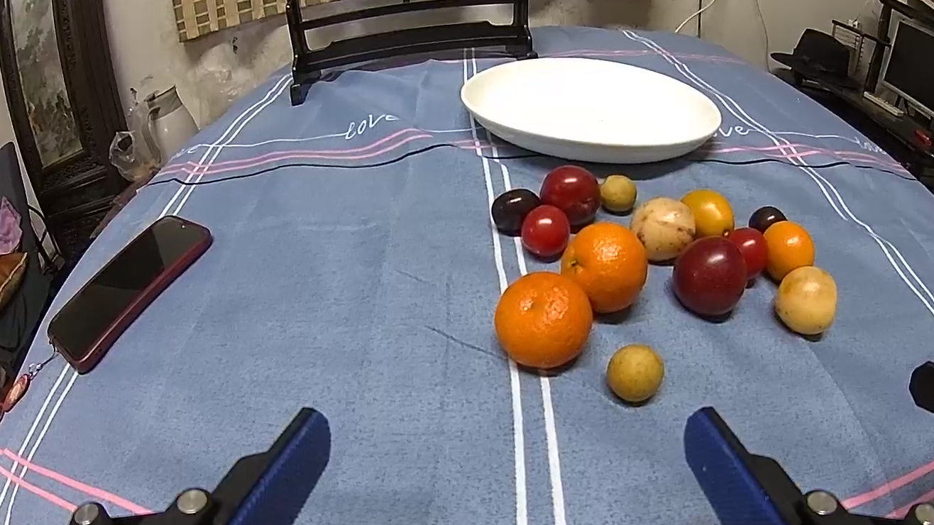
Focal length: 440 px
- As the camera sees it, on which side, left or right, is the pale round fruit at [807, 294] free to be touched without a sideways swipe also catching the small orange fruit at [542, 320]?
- Right
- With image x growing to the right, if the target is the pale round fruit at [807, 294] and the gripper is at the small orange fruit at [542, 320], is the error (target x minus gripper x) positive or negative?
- Positive
